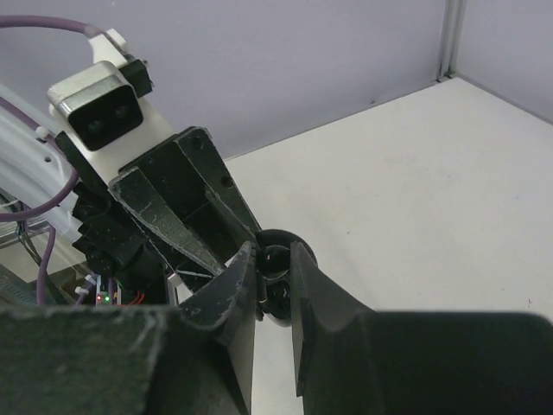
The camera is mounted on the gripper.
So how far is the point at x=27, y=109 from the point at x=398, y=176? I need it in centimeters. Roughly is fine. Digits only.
52
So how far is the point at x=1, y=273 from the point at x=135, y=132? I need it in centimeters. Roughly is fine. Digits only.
83
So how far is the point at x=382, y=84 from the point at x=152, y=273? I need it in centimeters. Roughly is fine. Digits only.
67
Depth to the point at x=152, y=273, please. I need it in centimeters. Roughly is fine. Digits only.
50
